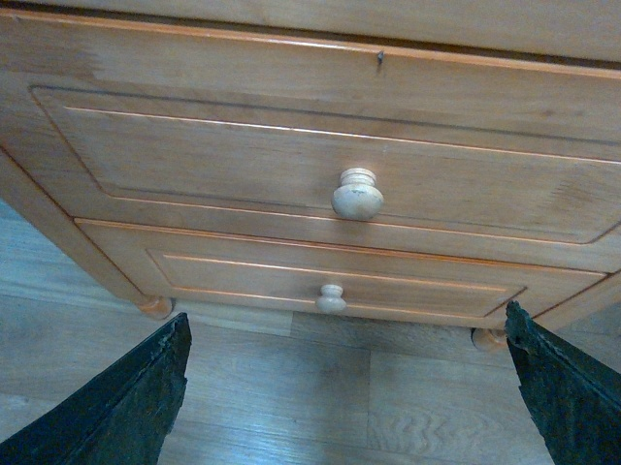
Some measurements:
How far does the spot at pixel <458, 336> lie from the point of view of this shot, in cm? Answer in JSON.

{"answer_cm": 51.0}

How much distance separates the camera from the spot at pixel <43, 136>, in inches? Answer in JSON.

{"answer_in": 7.4}

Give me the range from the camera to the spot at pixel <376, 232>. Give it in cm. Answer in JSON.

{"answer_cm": 24.0}

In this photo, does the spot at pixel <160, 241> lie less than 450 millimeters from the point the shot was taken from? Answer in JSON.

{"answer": true}

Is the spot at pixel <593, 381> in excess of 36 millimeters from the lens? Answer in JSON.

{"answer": true}

